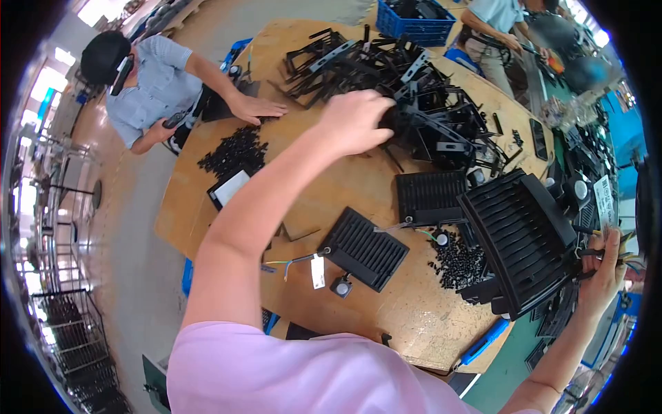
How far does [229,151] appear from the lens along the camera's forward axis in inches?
20.77

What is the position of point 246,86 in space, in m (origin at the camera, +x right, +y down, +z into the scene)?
(-0.251, -0.377, 0.531)

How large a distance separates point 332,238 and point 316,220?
0.062 metres

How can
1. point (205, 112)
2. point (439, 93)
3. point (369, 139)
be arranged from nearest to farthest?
point (369, 139)
point (439, 93)
point (205, 112)

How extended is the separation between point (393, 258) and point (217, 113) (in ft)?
2.100

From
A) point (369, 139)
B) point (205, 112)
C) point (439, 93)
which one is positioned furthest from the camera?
point (205, 112)

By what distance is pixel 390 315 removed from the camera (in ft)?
1.576

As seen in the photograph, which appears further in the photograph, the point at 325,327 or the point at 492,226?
the point at 325,327

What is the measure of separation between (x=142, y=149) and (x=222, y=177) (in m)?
0.408

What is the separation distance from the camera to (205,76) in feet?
1.477

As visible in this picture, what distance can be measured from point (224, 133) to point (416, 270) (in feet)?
2.150

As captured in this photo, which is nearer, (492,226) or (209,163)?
(492,226)

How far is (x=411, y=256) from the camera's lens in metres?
0.483

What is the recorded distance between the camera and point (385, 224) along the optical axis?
498 millimetres

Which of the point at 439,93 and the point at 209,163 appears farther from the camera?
the point at 209,163

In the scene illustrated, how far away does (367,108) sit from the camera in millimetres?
284

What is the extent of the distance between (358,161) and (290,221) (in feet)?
0.725

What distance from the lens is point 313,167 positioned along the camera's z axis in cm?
25.7

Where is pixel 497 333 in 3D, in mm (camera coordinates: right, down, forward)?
(503, 367, 400)

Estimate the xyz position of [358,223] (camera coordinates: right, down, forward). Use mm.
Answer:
(66, 30, 482)

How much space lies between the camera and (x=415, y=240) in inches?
19.13

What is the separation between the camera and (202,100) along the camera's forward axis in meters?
0.660

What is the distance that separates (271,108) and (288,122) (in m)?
0.064
